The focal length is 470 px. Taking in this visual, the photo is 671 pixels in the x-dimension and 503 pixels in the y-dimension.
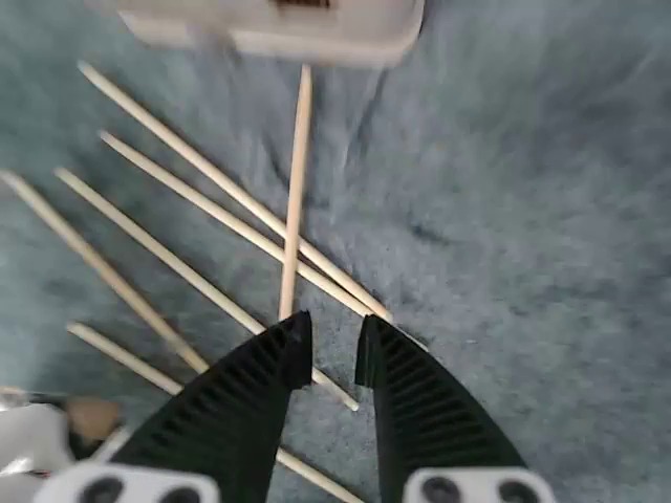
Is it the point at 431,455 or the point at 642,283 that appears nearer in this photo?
the point at 431,455

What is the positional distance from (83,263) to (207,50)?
126mm

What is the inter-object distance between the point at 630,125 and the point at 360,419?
18.8 centimetres

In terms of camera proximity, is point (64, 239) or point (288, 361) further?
point (64, 239)

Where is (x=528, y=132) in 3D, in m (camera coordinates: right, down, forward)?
(0.087, -0.050, 0.208)

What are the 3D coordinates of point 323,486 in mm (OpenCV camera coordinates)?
(-4, 133, 265)

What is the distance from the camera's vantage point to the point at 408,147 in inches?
8.49

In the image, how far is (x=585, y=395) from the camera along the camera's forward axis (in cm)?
23.3

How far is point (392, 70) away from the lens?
20.9 cm

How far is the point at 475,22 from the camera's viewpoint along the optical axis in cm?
20.1

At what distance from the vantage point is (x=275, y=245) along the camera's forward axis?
9.10 inches

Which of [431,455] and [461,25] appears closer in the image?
[431,455]

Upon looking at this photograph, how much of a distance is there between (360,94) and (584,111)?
9.6 cm

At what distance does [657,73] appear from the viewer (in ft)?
0.65

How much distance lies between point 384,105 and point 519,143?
2.43 inches

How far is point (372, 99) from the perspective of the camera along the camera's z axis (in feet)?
0.70

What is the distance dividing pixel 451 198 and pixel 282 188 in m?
0.08

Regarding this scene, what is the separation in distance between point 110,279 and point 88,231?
0.088 ft

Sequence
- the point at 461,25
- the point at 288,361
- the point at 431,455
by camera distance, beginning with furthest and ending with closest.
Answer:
the point at 461,25 > the point at 288,361 > the point at 431,455

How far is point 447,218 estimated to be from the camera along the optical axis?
221mm

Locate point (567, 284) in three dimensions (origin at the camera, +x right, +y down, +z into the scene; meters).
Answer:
(0.110, 0.017, 0.222)

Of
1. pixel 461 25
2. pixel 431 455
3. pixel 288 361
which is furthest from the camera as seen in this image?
pixel 461 25

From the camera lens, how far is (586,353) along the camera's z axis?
228 millimetres
